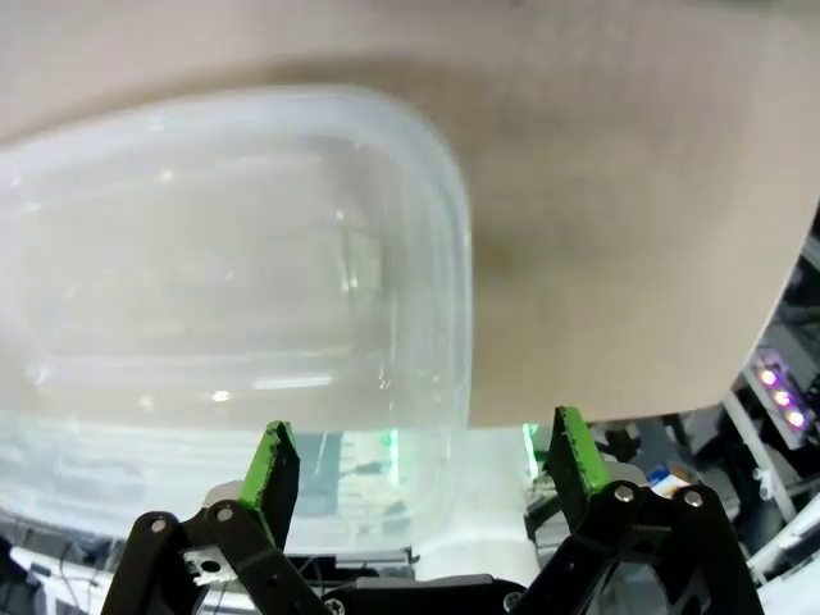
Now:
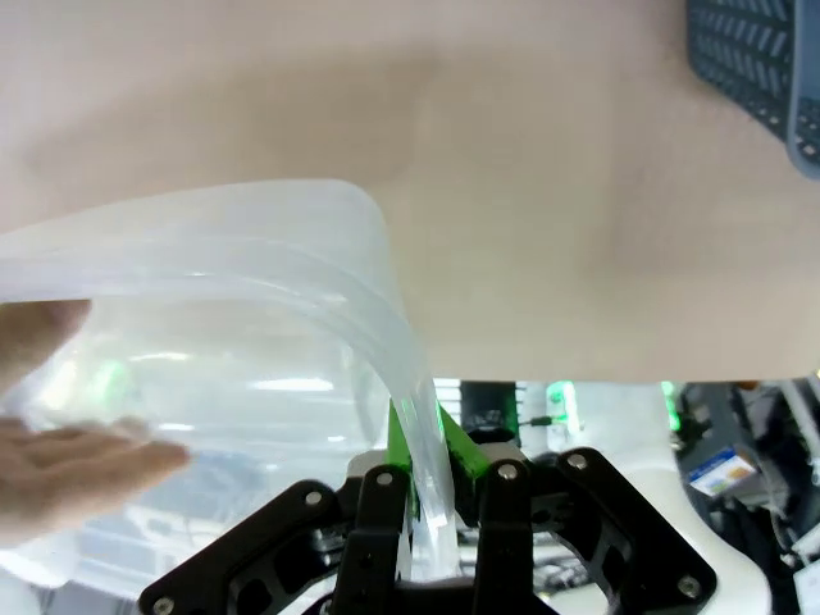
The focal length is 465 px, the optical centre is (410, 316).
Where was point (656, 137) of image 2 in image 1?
[339, 55]
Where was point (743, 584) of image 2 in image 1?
out of view
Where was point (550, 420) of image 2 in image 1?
[379, 468]
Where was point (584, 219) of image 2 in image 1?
[257, 203]
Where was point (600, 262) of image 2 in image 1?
[304, 264]
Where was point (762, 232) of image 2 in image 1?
[591, 195]
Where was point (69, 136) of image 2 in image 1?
out of view
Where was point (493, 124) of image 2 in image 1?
[107, 92]
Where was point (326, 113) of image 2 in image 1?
out of view
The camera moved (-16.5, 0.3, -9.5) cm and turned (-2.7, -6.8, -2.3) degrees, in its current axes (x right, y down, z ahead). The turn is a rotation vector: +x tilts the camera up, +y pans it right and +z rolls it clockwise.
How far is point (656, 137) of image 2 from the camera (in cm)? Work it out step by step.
Match in image 1: (339, 55)
Lens distortion: too large to triangulate
Estimated depth ≈ 25.9 cm
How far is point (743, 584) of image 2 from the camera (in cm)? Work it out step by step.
Match in image 1: out of view, so can't triangulate
Estimated depth ≈ 31.3 cm
